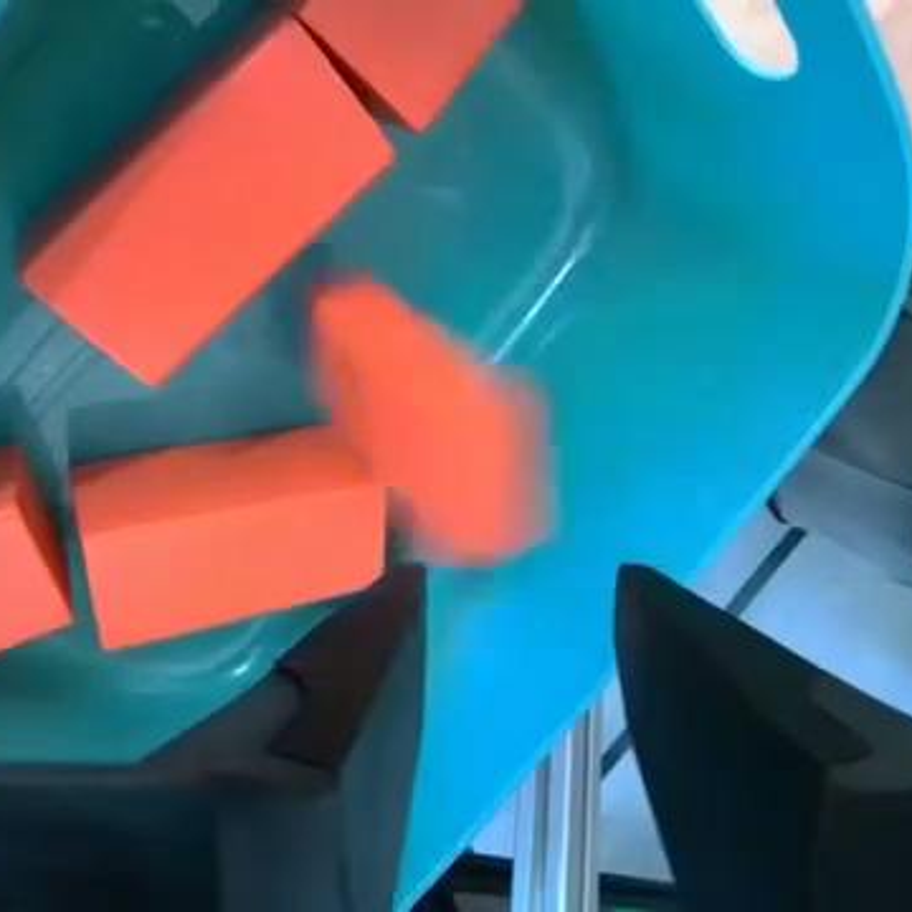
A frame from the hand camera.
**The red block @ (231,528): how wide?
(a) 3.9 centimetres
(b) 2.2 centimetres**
(a)

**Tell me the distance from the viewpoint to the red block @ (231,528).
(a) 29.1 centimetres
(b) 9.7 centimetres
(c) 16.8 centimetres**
(c)

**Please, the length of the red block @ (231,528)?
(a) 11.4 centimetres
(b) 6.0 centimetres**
(b)

